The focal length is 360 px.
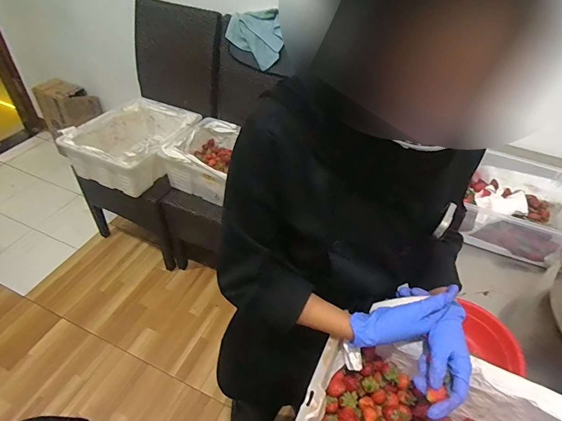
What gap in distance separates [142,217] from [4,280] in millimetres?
724

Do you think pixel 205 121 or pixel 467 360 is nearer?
pixel 467 360

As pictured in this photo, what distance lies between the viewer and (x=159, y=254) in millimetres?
1700

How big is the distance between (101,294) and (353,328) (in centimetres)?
133.7

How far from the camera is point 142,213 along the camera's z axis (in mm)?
1500

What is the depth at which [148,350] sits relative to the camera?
1424 mm

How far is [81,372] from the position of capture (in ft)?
4.408

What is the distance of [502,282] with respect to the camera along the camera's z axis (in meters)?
0.956

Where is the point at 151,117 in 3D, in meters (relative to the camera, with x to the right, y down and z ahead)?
(-0.583, -0.421, 1.630)

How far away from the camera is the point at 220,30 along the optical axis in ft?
4.694

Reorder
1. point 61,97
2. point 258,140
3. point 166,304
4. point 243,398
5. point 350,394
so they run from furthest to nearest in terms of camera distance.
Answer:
1. point 61,97
2. point 166,304
3. point 243,398
4. point 350,394
5. point 258,140

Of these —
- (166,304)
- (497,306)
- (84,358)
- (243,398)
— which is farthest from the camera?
(166,304)

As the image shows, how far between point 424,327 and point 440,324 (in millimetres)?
27

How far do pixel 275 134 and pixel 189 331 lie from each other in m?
1.263

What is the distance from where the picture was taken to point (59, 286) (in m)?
1.506

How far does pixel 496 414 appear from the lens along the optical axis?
1.791 ft

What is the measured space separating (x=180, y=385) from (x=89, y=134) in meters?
1.012

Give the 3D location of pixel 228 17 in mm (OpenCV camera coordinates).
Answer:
(-209, -766, 1432)

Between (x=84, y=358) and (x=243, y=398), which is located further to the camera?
(x=84, y=358)

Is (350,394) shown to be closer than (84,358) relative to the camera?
Yes

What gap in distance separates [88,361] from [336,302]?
1228mm

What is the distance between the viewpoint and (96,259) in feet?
5.357

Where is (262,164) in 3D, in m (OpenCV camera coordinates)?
(-0.024, -0.061, 0.473)
